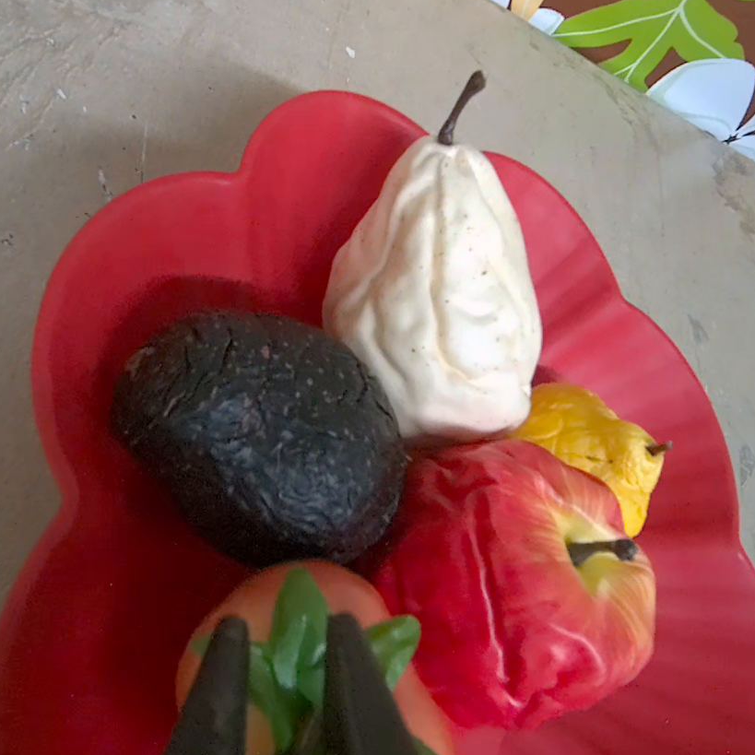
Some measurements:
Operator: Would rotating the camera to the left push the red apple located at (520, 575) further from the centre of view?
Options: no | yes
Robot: yes
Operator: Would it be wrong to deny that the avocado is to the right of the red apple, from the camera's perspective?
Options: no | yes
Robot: no
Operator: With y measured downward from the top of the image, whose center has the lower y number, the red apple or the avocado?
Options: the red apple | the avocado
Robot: the avocado
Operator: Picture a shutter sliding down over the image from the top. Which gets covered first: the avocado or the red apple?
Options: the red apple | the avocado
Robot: the avocado
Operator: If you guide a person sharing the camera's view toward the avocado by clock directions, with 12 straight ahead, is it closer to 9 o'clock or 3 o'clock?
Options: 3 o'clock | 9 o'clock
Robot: 9 o'clock
